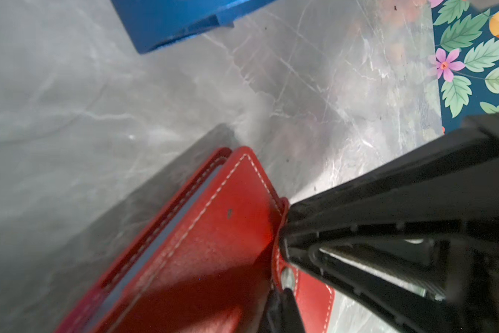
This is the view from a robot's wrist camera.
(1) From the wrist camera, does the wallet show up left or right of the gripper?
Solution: Going by the photo, left.
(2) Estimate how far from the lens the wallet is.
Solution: Roughly 68 mm from the viewpoint.
